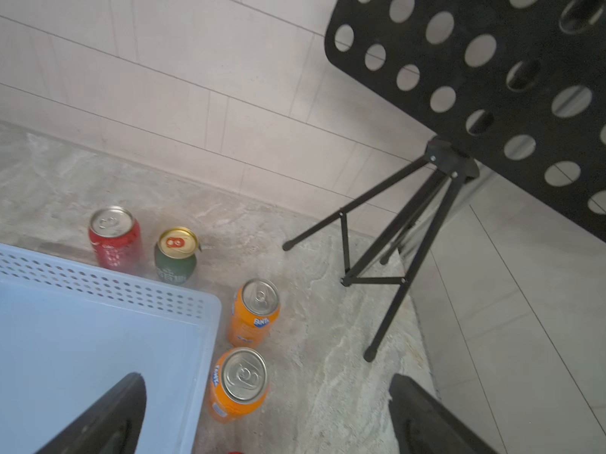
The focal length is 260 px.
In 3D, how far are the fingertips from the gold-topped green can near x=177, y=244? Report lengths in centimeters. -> ~29.8 centimeters
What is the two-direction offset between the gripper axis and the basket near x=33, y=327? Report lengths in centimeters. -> 32.8 centimeters left, 17.2 centimeters down
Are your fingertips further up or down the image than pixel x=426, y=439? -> up
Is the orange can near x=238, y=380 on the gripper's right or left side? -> left
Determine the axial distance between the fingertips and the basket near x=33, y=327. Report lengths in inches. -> ~8.0 inches
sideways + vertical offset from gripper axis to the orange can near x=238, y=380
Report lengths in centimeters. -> 3.2 centimeters left, 16.3 centimeters down
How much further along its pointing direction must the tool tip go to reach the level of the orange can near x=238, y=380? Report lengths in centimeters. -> ~12.2 centimeters
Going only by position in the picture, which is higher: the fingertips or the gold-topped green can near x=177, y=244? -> the gold-topped green can near x=177, y=244
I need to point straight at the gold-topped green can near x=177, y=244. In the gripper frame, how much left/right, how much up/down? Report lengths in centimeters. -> 12.8 centimeters left, 7.9 centimeters down
